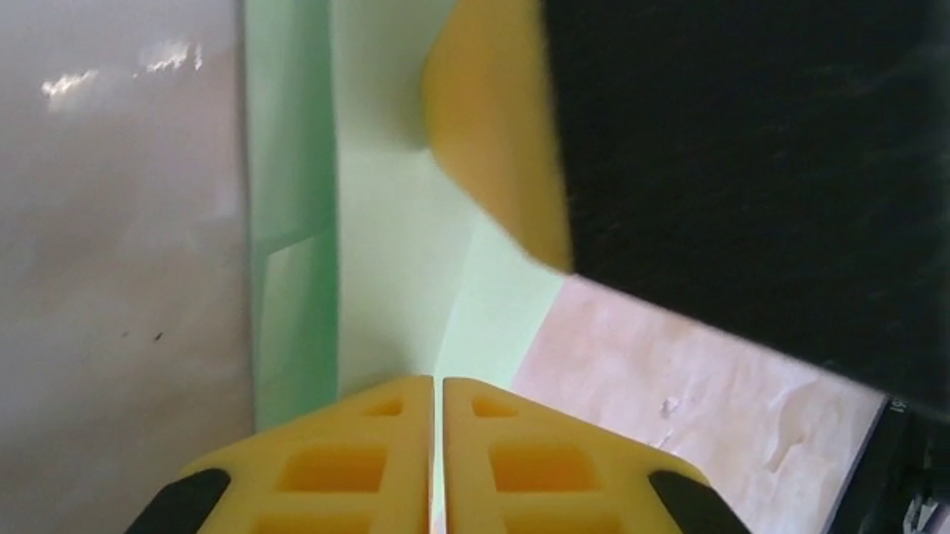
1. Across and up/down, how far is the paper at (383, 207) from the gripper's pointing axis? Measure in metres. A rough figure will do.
0.01 m left and 0.02 m up.
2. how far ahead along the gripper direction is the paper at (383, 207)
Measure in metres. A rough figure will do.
0.02 m.
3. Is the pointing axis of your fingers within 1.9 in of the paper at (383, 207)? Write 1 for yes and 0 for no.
1
